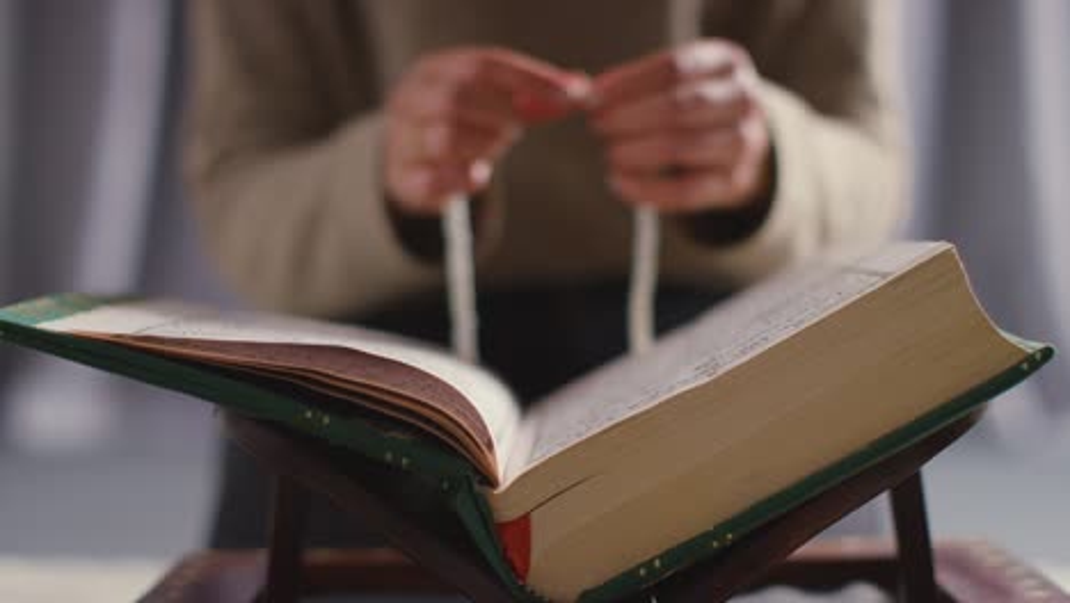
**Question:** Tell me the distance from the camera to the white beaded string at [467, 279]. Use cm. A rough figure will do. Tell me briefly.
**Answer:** Roughly 91 cm from the viewpoint.

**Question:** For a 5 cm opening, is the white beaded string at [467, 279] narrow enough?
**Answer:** nope

